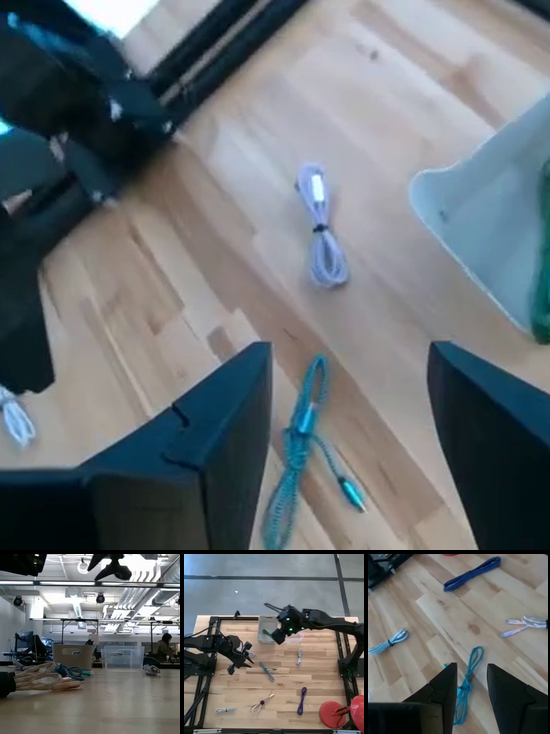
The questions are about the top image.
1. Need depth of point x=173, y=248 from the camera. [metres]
around 0.513 metres
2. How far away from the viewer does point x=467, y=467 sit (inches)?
around 3.3 inches
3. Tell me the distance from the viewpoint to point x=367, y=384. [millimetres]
around 388 millimetres
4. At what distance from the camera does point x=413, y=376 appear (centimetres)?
around 37.3 centimetres
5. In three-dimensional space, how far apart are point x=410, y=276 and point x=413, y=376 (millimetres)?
around 79 millimetres
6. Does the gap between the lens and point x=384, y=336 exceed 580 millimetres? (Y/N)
N
